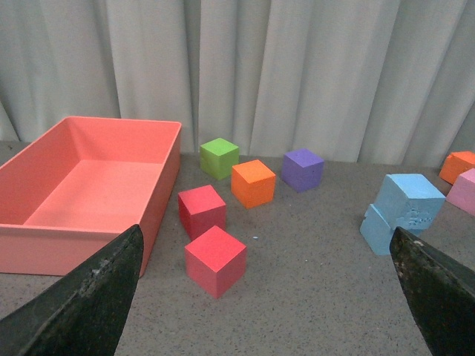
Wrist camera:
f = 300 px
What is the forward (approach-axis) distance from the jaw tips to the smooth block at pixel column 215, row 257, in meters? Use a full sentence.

To be level with the smooth block at pixel column 215, row 257, the gripper must still advance 0.199 m.

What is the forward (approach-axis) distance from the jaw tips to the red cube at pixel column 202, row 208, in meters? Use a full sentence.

To be level with the red cube at pixel column 202, row 208, the gripper must still advance 0.296 m.

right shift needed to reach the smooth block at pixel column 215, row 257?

No.

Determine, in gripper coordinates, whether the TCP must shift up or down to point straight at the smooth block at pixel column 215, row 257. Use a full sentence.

To aim directly at the smooth block at pixel column 215, row 257, the end effector must shift, in its own frame, down.

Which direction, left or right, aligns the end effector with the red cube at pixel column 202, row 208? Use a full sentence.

To grasp the red cube at pixel column 202, row 208, the jaws have to slide left.

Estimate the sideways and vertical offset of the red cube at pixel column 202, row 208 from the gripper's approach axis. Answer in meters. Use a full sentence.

In the gripper's frame, pointing the fingers straight at the red cube at pixel column 202, row 208 calls for a shift of 0.063 m to the left and 0.195 m down.

